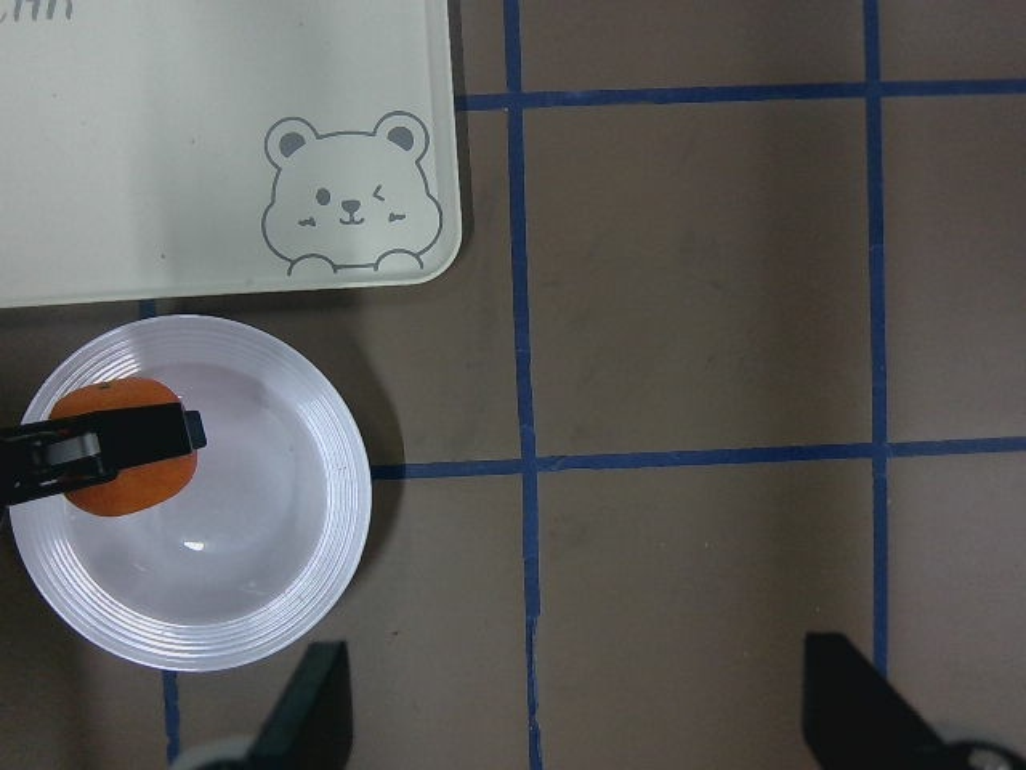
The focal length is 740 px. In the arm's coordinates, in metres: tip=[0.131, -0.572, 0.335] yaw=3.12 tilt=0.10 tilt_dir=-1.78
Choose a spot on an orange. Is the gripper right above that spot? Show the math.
Orange: pixel (140, 488)
Spot straight below the gripper: (527, 474)
Offset right in the picture ≈ -0.196 m
Offset up in the picture ≈ 0.011 m
Picture right, in the arm's axes = (cos(yaw), sin(yaw)) = (cos(3.12), sin(3.12)) = (-1.000, 0.022)
Picture up, in the arm's axes = (-sin(yaw), cos(yaw)) = (-0.022, -1.000)
Move = offset right × picture right + offset up × picture up = -0.196 × (-1.000, 0.022) + 0.011 × (-0.022, -1.000) = (0.196, -0.015) m
Goal = tip + move = (0.131, -0.572) + (0.196, -0.015) = (0.327, -0.587) m
Distance to move = √(0.196² + (-0.015)²) = 0.197 m
Lined up (within 0.02 m)? 0.197 ≥ 0.02, so no
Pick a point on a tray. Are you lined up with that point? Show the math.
Tray: pixel (226, 145)
Spot straight below the gripper: (527, 474)
Offset right in the picture ≈ -0.191 m
Offset up in the picture ≈ 0.216 m
Picture right, in the arm's axes = (cos(yaw), sin(yaw)) = (cos(3.12), sin(3.12)) = (-1.000, 0.022)
Picture up, in the arm's axes = (-sin(yaw), cos(yaw)) = (-0.022, -1.000)
Move = offset right × picture right + offset up × picture up = -0.191 × (-1.000, 0.022) + 0.216 × (-0.022, -1.000) = (0.186, -0.220) m
Goal = tip + move = (0.131, -0.572) + (0.186, -0.220) = (0.317, -0.792) m
Distance to move = √(0.186² + (-0.220)²) = 0.288 m
Lined up (within 0.02 m)? 0.288 ≥ 0.02, so no
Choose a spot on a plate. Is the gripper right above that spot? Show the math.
Plate: pixel (204, 581)
Spot straight below the gripper: (527, 474)
Offset right in the picture ≈ -0.213 m
Offset up in the picture ≈ -0.066 m
Picture right, in the arm's axes = (cos(yaw), sin(yaw)) = (cos(3.12), sin(3.12)) = (-1.000, 0.022)
Picture up, in the arm's axes = (-sin(yaw), cos(yaw)) = (-0.022, -1.000)
Move = offset right × picture right + offset up × picture up = -0.213 × (-1.000, 0.022) + (-0.066) × (-0.022, -1.000) = (0.214, 0.061) m
Goal = tip + move = (0.131, -0.572) + (0.214, 0.061) = (0.345, -0.511) m
Distance to move = √(0.214² + 0.061²) = 0.223 m
Lined up (within 0.02 m)? 0.223 ≥ 0.02, so no
